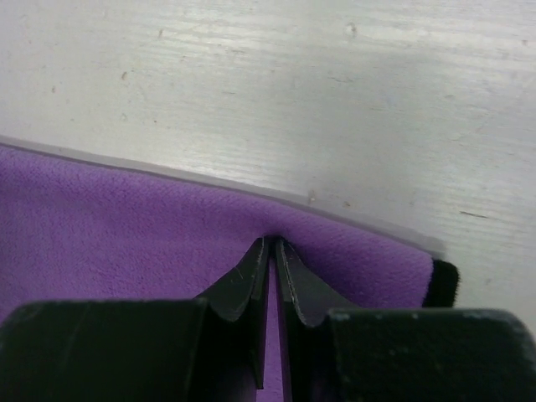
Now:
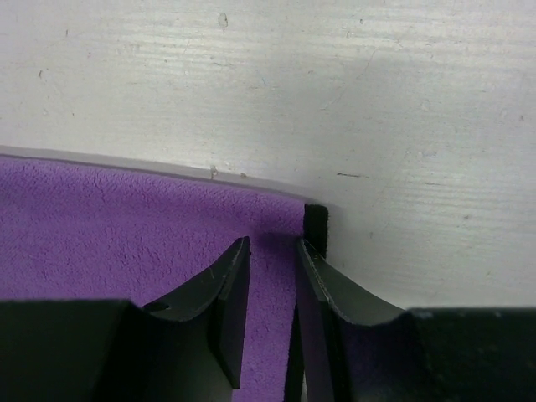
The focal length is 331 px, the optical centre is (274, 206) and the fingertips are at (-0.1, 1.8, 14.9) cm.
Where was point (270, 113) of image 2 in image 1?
[390, 138]
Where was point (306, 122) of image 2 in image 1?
[433, 152]
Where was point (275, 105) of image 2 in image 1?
[398, 131]
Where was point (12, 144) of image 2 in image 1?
[83, 149]
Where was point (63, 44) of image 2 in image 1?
[154, 45]
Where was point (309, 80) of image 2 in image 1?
[445, 106]
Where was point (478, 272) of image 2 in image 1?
out of view
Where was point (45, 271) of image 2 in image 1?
[113, 287]
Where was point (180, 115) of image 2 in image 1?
[281, 133]
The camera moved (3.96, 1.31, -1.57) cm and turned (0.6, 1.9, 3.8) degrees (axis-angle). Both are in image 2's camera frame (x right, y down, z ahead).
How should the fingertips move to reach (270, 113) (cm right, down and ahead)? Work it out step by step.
Match in image 1: (390, 138)
Lens distortion: small
Without the rotation = (390, 138) rotated by (-0.6, -1.9, -3.8) degrees = (373, 135)
Parallax in x = 373 - 270 = 103 px
Pixels from centre = 373 - 274 = 99 px
Depth = (focal length * move right - pixels from centre * move ahead) / parallax = (331 * 3.96 - 99 * (-1.57)) / 103 = (1310.76 - (-155.43)) / 103 = 1466.19 / 103 = 14.2 cm
Right of the camera = (x - centre x) * depth / focal length = (270 - 274) * 14.2 / 331 = -0.2 cm
Down from the camera = (y - centre y) * depth / focal length = (113 - 206) * 14.2 / 331 = -4.0 cm
From the fingertips = (right, down, depth) - fingertips = (-0.2, -4.0, 14.2) - (-0.1, 1.8, 14.9) = (-0.1, -5.8, -0.7) cm
Would closing now pinch that exact spot? no
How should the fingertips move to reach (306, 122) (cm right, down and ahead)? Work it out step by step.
Match in image 1: (433, 152)
Lens distortion: small
Without the rotation = (433, 152) rotated by (-0.6, -1.9, -3.8) degrees = (416, 146)
Parallax in x = 416 - 306 = 110 px
Pixels from centre = 416 - 274 = 142 px
Depth = (focal length * move right - pixels from centre * move ahead) / parallax = (331 * 3.96 - 142 * (-1.57)) / 110 = (1310.76 - (-222.94)) / 110 = 1533.7 / 110 = 13.9 cm
Right of the camera = (x - centre x) * depth / focal length = (306 - 274) * 13.9 / 331 = 1.3 cm
Down from the camera = (y - centre y) * depth / focal length = (122 - 206) * 13.9 / 331 = -3.5 cm
From the fingertips = (right, down, depth) - fingertips = (1.3, -3.5, 13.9) - (-0.1, 1.8, 14.9) = (1.4, -5.3, -1.0) cm
Would closing now pinch that exact spot? no
